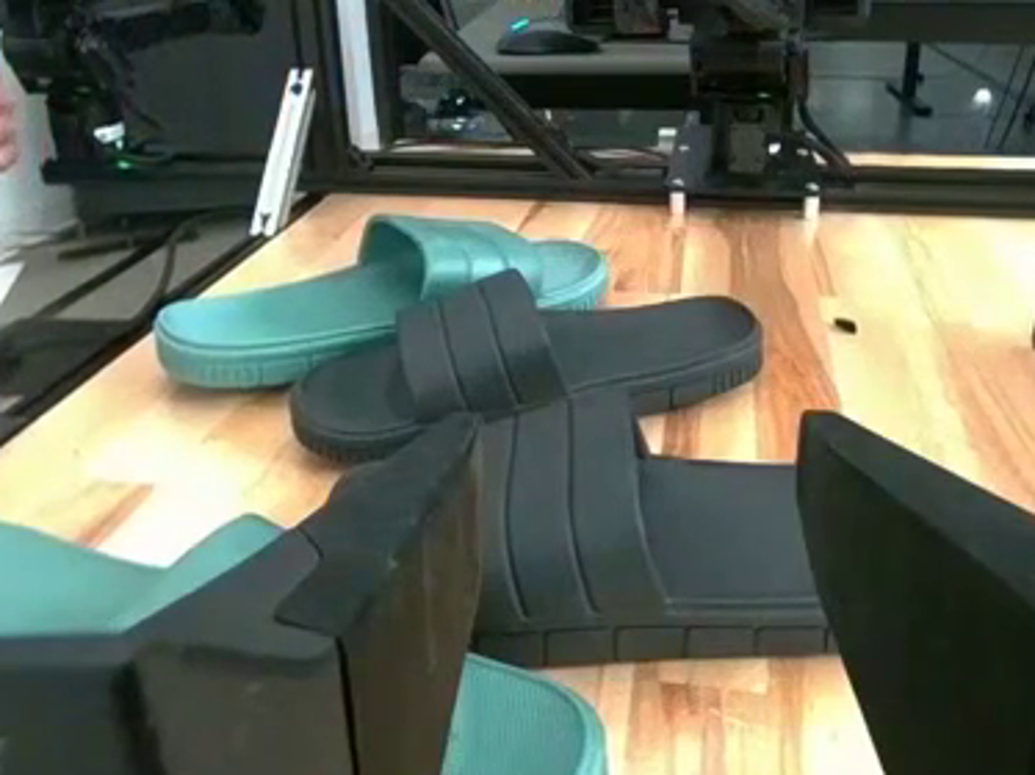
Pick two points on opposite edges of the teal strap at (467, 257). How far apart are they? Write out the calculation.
Real span: about 10.9 cm
Endpoints: (361, 257), (538, 257)
Span in pixels = 538 - 361 = 177 px
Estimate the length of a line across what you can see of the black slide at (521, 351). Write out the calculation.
Real span: about 23.8 cm
Endpoints: (295, 389), (751, 314)
Span in pixels = sqrt((751 - 295)^2 + (389 - 314)^2) = 462 px
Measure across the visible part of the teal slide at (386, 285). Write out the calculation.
Real span: about 25.5 cm
Endpoints: (158, 343), (569, 240)
Span in pixels = sqrt((569 - 158)^2 + (343 - 240)^2) = 424 px
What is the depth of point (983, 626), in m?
0.07
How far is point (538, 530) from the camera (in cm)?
29.5
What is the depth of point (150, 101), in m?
0.87
